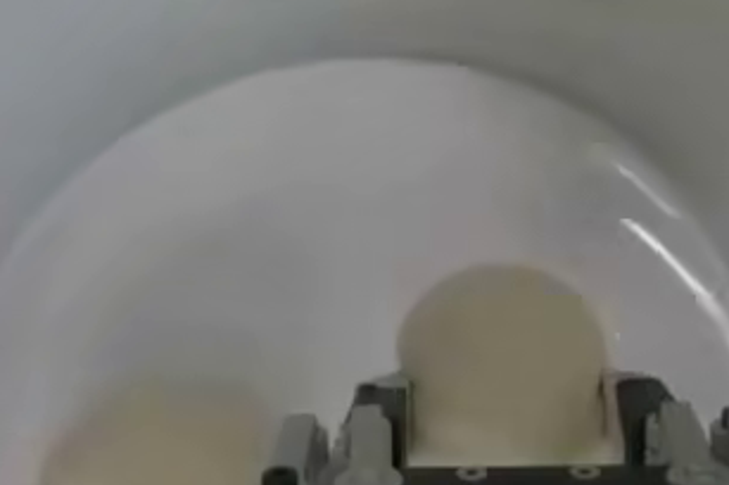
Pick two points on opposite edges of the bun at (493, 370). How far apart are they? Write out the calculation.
Physical size ≈ 5.4 cm
Edges: (410, 381), (605, 356)
Size in pixels = √((605 − 410)² + (381 − 356)²) = 197 px
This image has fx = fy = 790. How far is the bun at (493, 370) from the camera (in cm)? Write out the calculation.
Distance = focal length × physical size / size in pixels = 790 × 5.4 / 197 = 21.7 cm
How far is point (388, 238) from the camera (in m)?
0.29
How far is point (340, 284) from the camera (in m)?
0.28
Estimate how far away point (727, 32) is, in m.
0.32
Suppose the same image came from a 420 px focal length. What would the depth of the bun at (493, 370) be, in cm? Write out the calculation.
Distance = focal length × physical size / size in pixels = 420 × 5.4 / 197 = 11.5 cm
